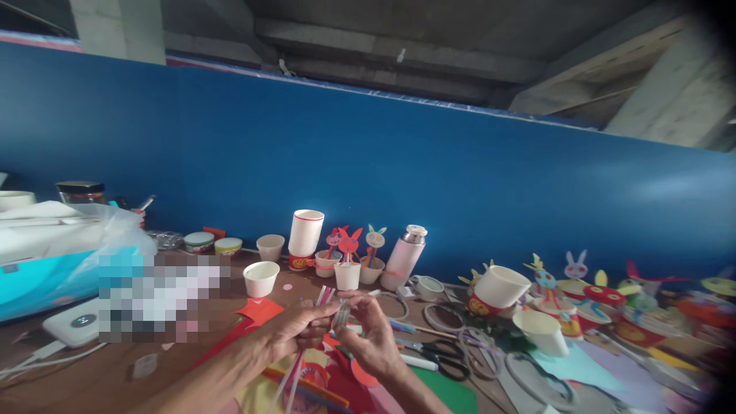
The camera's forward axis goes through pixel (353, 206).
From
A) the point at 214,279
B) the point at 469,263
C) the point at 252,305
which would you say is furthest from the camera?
the point at 469,263

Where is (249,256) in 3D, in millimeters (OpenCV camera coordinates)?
(-301, 192, 523)

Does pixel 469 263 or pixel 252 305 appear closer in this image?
pixel 252 305

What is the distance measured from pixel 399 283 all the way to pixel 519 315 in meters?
0.263

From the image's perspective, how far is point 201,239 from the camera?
1.662 feet

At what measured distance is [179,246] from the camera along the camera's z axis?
1.694 feet

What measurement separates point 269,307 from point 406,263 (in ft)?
1.062

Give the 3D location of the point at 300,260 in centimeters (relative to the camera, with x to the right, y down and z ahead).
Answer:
(-13.9, 19.2, 48.1)

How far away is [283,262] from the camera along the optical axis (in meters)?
0.522

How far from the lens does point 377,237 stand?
484 millimetres

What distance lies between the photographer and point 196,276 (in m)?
0.389

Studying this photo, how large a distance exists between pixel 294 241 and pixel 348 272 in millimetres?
171

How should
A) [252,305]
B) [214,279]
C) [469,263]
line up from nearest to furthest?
[252,305], [214,279], [469,263]

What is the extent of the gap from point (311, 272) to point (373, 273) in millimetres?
172

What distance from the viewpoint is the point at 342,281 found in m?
0.433

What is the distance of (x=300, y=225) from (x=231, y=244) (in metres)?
0.247

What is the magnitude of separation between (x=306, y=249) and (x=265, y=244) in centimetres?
10.9

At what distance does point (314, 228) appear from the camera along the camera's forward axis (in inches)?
17.92

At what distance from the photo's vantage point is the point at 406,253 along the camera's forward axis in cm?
43.8

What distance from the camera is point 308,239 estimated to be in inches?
17.93

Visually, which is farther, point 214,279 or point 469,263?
point 469,263

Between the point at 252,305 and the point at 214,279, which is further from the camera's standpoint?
the point at 214,279

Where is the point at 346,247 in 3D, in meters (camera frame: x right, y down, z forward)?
(-0.016, 0.142, 0.466)
